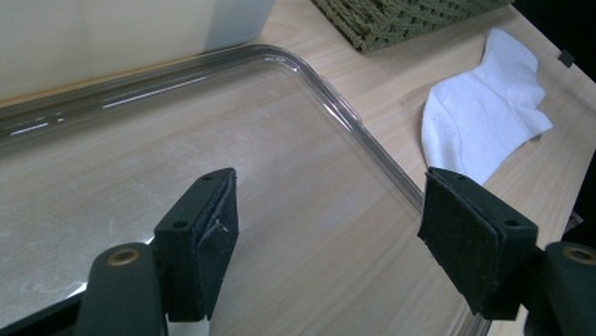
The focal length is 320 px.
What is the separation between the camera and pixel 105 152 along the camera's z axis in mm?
135

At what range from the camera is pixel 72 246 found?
115mm

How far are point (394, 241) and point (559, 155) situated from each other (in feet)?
0.790

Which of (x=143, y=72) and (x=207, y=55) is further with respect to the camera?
(x=207, y=55)

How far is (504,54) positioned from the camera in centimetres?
34.5

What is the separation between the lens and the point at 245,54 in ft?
0.640

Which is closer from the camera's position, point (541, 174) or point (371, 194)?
point (371, 194)

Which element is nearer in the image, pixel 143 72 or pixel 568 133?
pixel 143 72

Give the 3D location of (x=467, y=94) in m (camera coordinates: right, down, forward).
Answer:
(0.147, -0.064, 0.278)

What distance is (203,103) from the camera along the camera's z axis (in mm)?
167

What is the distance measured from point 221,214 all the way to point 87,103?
0.101 m

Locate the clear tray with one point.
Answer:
(334, 103)

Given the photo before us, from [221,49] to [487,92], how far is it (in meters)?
0.243

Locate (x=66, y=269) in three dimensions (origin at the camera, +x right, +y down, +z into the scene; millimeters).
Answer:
(-80, 35, 111)

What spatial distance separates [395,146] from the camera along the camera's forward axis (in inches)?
8.41

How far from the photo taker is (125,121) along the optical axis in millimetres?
146

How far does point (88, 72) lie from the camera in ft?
0.460

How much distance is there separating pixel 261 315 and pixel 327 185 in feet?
0.241
